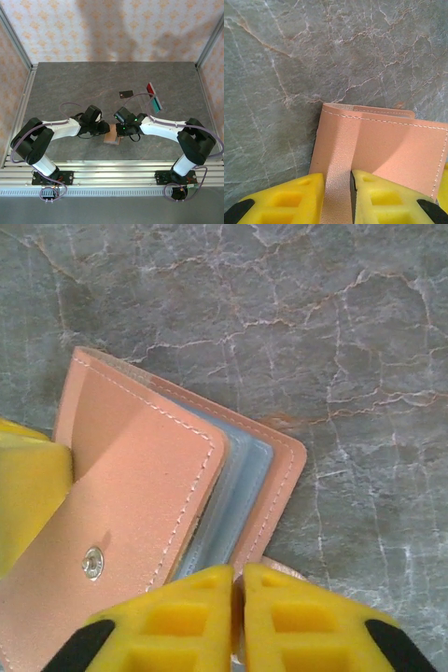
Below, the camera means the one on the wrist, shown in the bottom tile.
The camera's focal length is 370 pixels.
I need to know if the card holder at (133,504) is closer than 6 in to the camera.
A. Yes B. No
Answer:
A.
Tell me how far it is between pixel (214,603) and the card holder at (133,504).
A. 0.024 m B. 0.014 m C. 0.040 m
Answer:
C.
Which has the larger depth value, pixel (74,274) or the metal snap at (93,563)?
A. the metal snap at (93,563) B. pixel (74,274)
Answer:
B.
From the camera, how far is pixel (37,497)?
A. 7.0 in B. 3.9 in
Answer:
B.
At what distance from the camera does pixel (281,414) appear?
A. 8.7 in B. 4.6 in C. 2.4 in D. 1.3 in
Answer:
B.
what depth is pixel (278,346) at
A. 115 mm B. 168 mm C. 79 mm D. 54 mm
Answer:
A.
